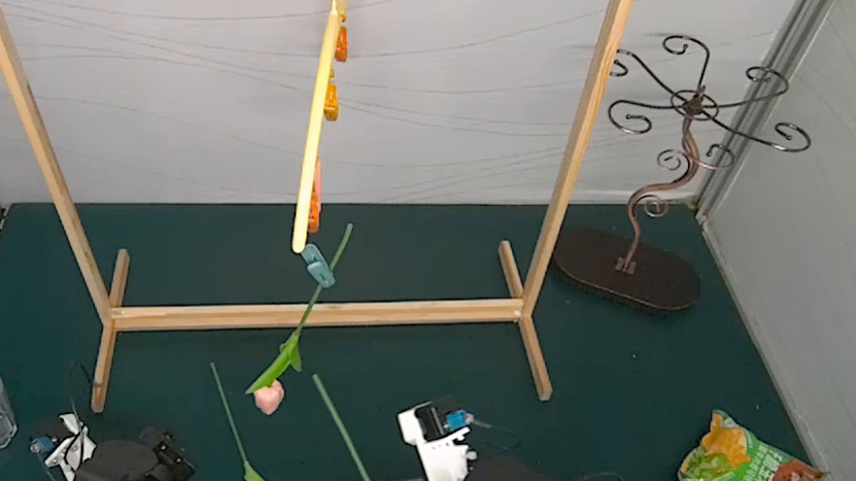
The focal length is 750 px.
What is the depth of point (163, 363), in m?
1.05
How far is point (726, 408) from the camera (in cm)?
98.7
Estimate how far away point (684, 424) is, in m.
0.96
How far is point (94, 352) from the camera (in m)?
1.03
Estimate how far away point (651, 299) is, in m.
1.11
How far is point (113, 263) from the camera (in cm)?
113.8
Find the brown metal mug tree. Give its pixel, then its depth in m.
(592, 261), 1.145 m
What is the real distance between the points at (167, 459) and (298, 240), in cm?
27.4
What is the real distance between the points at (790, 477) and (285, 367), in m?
0.62
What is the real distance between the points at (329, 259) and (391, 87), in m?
0.49
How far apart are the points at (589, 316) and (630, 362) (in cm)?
9.2
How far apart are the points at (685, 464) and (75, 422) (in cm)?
71.5
